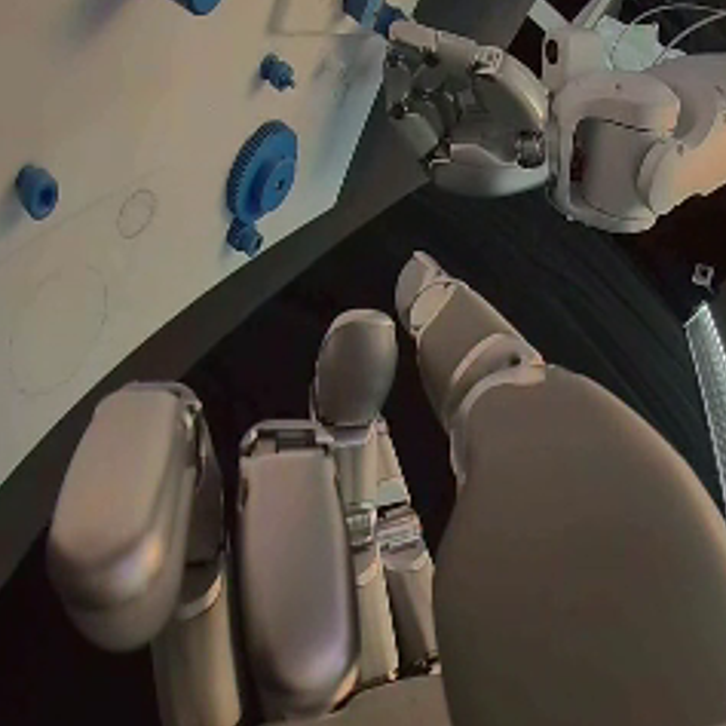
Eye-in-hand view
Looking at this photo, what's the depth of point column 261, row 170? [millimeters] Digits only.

264

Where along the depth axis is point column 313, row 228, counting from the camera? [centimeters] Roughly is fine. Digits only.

45

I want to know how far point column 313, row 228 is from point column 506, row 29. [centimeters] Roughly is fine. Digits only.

41

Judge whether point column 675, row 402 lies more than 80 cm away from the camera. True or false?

True

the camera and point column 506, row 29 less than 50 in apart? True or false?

True

